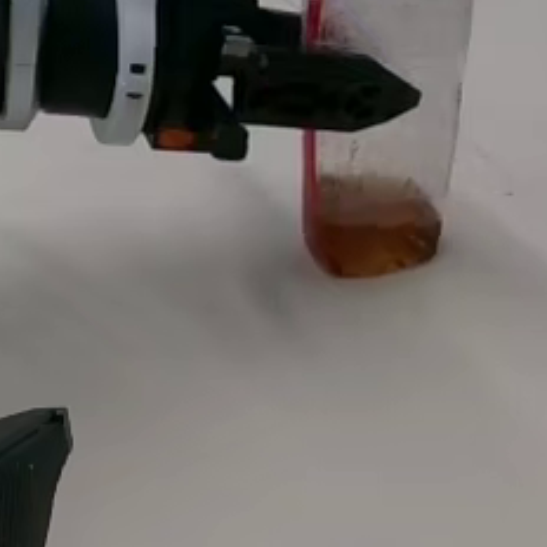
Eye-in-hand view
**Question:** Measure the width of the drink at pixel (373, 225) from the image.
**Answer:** 5.6 cm

